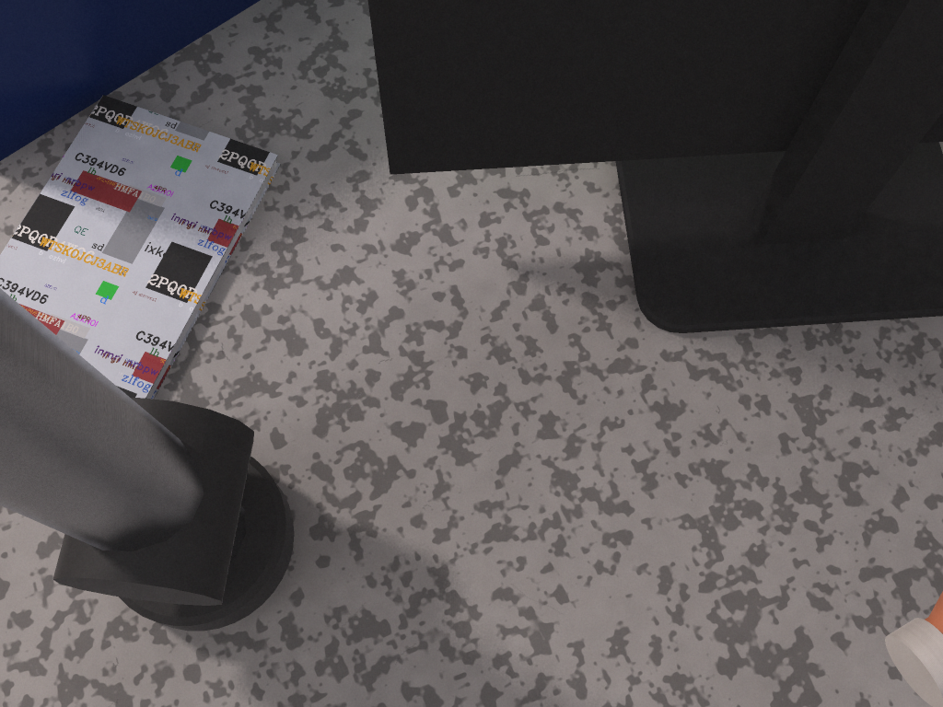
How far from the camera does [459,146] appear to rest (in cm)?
53.1

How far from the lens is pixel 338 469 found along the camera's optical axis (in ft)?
1.853

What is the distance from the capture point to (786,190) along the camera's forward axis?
1.838ft

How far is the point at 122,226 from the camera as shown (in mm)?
611

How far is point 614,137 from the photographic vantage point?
53.4 centimetres

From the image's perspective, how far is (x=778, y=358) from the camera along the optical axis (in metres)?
0.594

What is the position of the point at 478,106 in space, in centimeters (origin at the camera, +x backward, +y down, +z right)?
(-49.7, -12.9, 0.4)

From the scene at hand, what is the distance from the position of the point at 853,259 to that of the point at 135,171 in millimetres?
469

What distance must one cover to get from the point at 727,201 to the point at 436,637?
333 mm

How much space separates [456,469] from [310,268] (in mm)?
163

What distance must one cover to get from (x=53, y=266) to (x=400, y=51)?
0.287m

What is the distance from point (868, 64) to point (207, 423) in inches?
13.93

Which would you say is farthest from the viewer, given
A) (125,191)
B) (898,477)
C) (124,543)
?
(125,191)

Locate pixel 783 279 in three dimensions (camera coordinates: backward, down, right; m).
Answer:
(-0.603, -0.047, 0.198)

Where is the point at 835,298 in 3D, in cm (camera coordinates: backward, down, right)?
(-59.9, -3.4, 22.9)

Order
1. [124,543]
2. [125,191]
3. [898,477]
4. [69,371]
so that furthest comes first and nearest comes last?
[125,191], [898,477], [124,543], [69,371]

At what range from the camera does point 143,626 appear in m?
0.531

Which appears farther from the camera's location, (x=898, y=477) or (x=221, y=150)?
(x=221, y=150)

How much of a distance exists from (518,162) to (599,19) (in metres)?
0.120

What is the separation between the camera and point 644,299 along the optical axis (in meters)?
0.597

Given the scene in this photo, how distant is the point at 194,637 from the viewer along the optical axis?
0.529 meters

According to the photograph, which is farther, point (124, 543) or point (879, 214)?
point (879, 214)
